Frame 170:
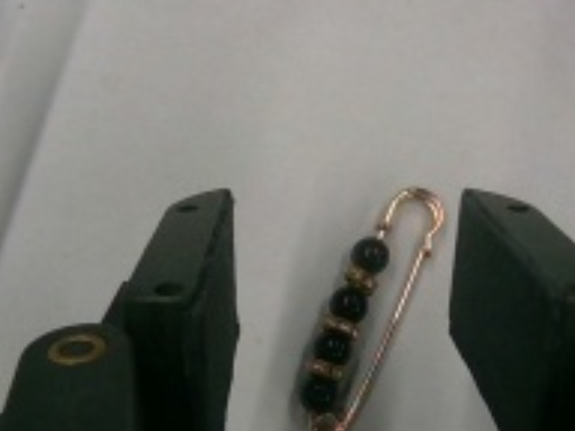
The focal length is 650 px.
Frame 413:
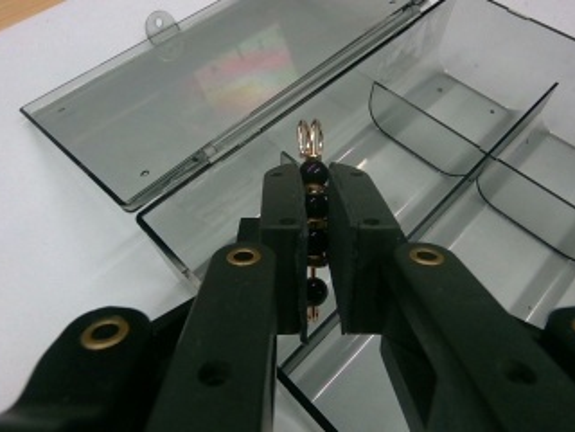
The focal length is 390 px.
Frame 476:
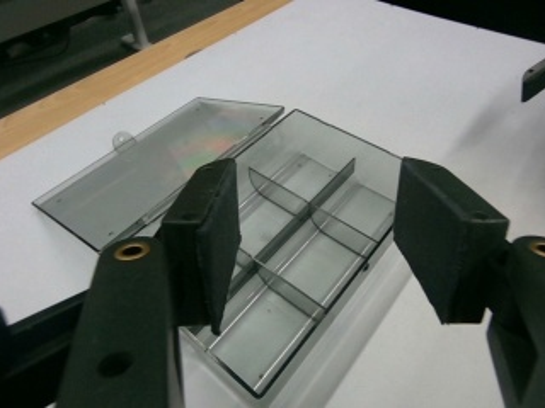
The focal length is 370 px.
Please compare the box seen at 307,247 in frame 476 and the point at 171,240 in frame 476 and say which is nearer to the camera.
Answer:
The point at 171,240 in frame 476
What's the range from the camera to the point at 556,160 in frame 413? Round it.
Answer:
19 centimeters
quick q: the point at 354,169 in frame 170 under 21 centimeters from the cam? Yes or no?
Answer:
Yes
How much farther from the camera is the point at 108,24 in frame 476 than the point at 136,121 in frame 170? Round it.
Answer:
190 centimeters
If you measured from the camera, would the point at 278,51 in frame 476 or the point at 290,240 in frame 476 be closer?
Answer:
The point at 290,240 in frame 476
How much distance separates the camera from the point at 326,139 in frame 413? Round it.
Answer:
19 centimeters
